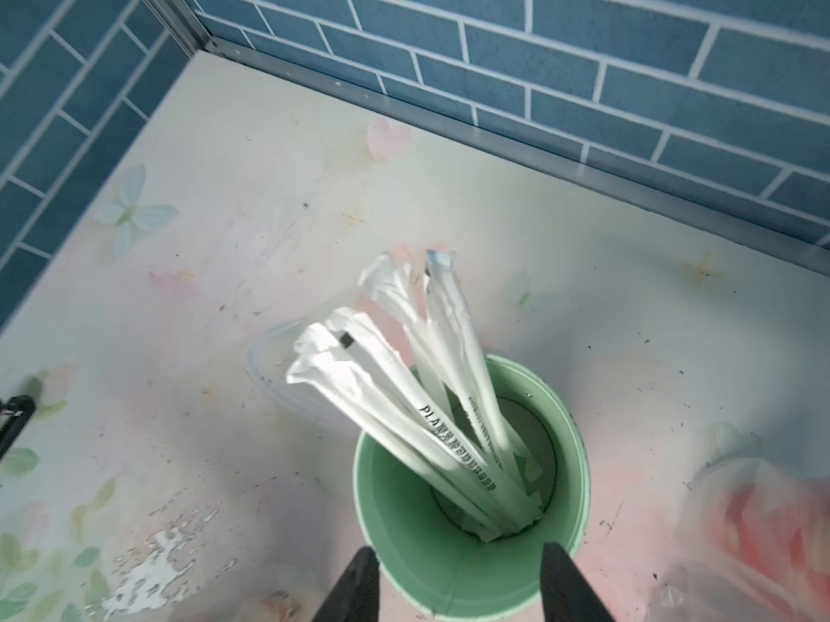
Using the gripper's own axes, the move from the fingertips to the mint-green cup is 0.7 centimeters to the right, 7.9 centimeters down and 4.1 centimeters forward.
